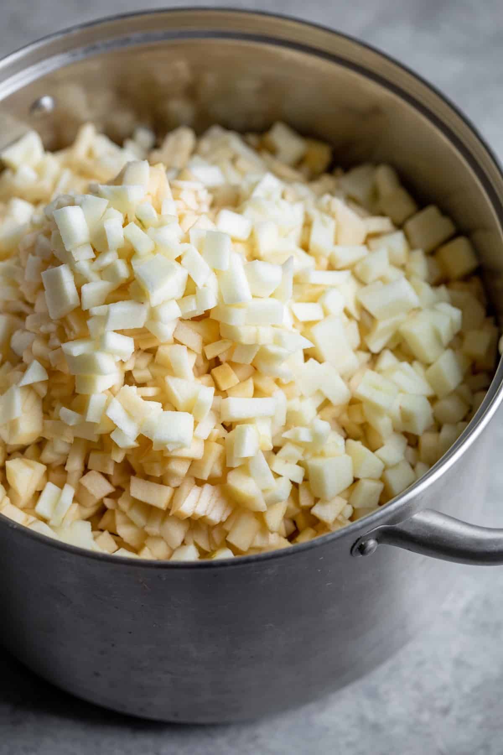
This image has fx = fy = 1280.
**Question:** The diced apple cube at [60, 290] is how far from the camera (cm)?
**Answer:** 46.4 cm

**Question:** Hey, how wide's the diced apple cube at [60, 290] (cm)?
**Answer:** 1.1 cm

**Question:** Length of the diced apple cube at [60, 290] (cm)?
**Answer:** 1.8 cm

